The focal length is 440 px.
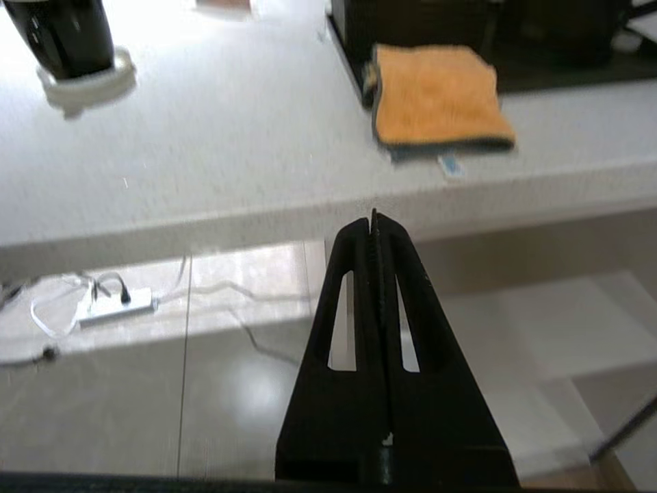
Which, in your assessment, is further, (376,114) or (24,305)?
(24,305)

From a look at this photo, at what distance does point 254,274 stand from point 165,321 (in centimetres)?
29.1

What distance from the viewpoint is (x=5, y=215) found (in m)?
0.336

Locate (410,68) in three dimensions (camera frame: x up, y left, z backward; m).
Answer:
(0.167, -0.077, -0.416)

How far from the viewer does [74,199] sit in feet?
1.132

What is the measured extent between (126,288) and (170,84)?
3.328 feet

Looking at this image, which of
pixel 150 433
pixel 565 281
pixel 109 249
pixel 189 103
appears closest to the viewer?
pixel 109 249

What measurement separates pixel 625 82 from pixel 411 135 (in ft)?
0.866

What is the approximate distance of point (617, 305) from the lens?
2.343ft

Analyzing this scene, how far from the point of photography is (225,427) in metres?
1.071

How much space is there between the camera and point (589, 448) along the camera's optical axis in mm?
911

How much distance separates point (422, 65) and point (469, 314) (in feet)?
1.400

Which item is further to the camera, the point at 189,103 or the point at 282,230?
the point at 189,103

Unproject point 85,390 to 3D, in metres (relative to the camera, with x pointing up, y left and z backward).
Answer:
(-0.374, 0.631, -1.147)

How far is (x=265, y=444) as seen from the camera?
1.046 m

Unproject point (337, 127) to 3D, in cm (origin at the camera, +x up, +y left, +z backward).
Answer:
(10.8, -0.8, -40.8)

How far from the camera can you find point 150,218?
327 millimetres

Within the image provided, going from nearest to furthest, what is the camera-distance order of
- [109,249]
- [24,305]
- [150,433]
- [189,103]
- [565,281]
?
[109,249] < [189,103] < [565,281] < [150,433] < [24,305]

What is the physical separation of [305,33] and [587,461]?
102.9 cm

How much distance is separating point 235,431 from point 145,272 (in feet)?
2.007

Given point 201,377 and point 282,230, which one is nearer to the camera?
point 282,230

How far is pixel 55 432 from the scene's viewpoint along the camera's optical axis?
1.079 meters

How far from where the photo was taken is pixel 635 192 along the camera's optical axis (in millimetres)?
384
